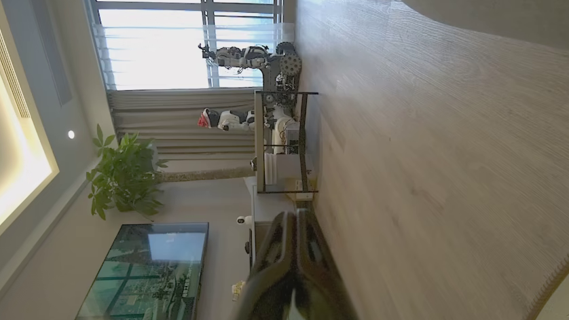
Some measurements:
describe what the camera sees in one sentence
A sideways view of a bright room with a TV, a leafy green plant, curtains by a window, a black-framed table and a robot-like machine, with dark gripper jaws at the bottom edge.
Please report the distance between the lens and the point at 223,15. Use centimetres. Digits only.
394
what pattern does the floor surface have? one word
Woodgrain
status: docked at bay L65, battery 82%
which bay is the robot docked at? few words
Bay L65
